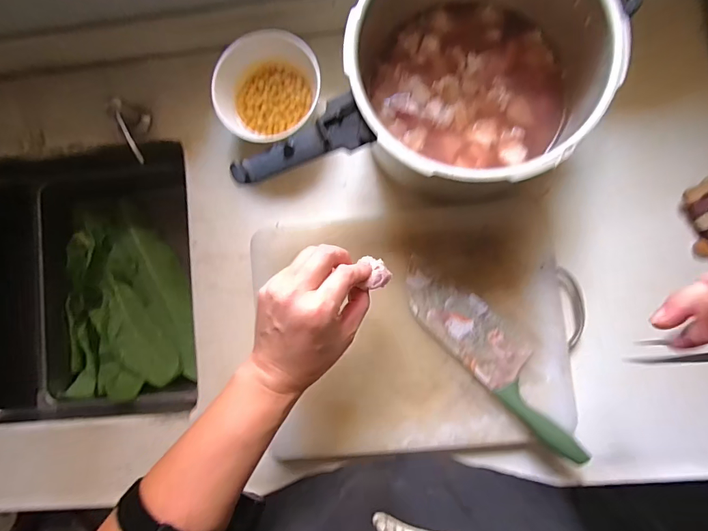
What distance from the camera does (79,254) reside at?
65.3 centimetres

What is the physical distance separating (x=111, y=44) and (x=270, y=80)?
221mm

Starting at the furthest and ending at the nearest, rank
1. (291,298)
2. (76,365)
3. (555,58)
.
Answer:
(76,365) > (555,58) > (291,298)

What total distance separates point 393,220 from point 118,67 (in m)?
0.424

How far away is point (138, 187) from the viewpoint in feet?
2.288

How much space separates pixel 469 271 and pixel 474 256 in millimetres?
18

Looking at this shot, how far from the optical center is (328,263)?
329 mm

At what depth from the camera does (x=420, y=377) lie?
0.470 m

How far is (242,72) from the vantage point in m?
0.506

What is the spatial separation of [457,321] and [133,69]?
0.532 m

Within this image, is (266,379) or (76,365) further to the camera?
(76,365)

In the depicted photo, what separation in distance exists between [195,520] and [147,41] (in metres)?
0.556

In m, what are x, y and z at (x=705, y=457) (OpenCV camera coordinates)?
(0.382, 0.209, 0.439)

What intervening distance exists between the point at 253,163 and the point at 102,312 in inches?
17.06

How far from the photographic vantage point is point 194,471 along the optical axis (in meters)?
0.297

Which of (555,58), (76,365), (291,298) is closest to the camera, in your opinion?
(291,298)

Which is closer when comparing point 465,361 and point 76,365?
point 465,361

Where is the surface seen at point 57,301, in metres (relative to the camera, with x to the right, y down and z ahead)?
(-0.463, 0.056, 0.634)

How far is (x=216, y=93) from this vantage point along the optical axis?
18.65 inches

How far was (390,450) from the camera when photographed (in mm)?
465

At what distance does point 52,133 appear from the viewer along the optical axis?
1.848 ft

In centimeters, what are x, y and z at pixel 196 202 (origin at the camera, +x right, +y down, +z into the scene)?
(-21.0, -8.4, 54.0)
